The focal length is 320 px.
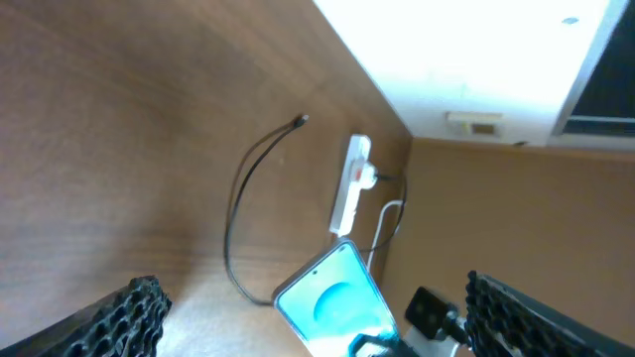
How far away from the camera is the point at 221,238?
1.340 feet

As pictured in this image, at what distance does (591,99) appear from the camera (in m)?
0.663

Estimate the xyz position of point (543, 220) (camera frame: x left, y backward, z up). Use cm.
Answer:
(-59.6, -84.6, -11.1)

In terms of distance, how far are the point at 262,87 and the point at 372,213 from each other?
0.519 meters

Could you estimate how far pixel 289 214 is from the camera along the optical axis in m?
0.527

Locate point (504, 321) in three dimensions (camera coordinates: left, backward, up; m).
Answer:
(-0.046, -0.079, -0.035)

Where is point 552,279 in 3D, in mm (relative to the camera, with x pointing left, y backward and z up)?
(-592, -807, -254)

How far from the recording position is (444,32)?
49.5 centimetres

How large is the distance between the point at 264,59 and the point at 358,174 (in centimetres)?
29.8

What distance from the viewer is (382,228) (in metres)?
0.929

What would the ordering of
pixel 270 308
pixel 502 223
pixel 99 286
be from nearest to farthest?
pixel 99 286 < pixel 270 308 < pixel 502 223

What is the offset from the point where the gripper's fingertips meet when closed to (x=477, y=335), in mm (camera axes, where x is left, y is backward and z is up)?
(-47, 3, -12)

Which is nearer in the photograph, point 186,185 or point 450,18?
point 186,185

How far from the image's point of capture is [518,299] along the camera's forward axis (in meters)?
0.075

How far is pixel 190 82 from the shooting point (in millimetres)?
338

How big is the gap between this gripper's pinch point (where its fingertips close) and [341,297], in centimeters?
16.4

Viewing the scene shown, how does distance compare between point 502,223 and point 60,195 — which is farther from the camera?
point 502,223

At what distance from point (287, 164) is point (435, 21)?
307mm

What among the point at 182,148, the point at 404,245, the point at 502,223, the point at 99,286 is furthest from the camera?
the point at 404,245

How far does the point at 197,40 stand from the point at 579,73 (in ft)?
1.909

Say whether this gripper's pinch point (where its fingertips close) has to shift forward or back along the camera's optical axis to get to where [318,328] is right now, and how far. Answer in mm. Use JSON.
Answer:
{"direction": "forward", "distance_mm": 150}

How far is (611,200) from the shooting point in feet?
2.587

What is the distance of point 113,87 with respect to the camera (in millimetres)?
277

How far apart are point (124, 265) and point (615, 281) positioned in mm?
1001

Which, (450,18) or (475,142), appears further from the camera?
(475,142)

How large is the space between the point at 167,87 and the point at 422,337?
362 millimetres

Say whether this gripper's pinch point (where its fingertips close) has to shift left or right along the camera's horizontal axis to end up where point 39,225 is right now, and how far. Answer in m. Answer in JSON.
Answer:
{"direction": "left", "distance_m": 0.215}
